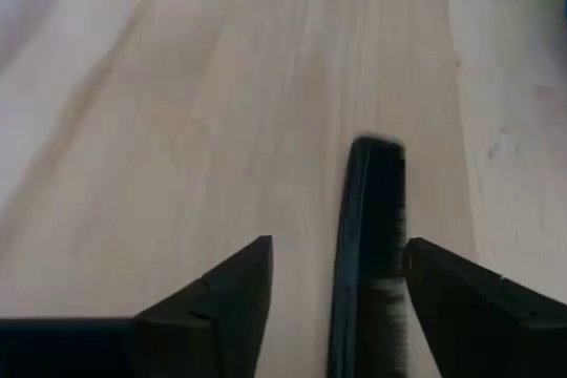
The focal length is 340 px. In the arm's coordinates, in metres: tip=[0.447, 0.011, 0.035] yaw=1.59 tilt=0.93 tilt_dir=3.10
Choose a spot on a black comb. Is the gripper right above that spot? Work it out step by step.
Black comb: at (371, 231)
Spot straight below the gripper: (323, 281)
Offset right in the image ≈ 0.020 m
Offset up in the image ≈ 0.020 m
Image right, in the arm's axes = (cos(yaw), sin(yaw)) = (cos(1.59), sin(1.59)) = (-0.019, 1.000)
Image up, in the arm's axes = (-sin(yaw), cos(yaw)) = (-1.000, -0.019)
Move = offset right × image right + offset up × image up = 0.020 × (-0.019, 1.000) + 0.020 × (-1.000, -0.019) = (-0.020, 0.020) m
Target = tip + move = (0.447, 0.011) + (-0.020, 0.020) = (0.427, 0.031) m
Length of the move = √((-0.020)² + 0.020²) = 0.028 m
Lined up (within 0.02 m)? 0.028 ≥ 0.02, so no
